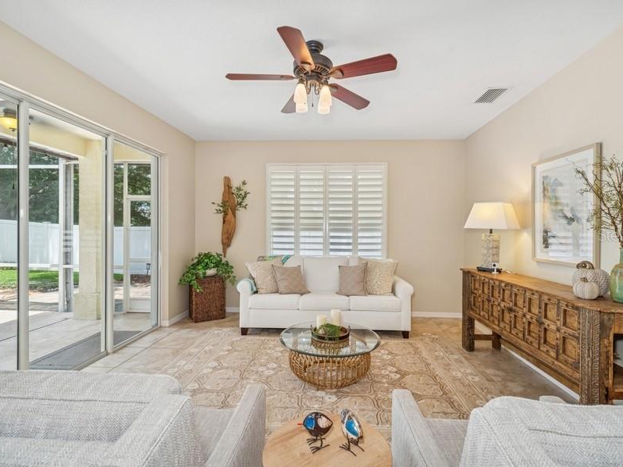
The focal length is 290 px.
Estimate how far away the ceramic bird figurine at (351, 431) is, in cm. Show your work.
Edge pixels: (351, 411), (352, 453)
Real size ≈ 15.6 cm
Apparent size = sqrt((352 - 351)^2 + (453 - 411)^2) = 42 px
Depth = focal length * real size / apparent size = 290 * 15.6 / 42 = 107.7 cm
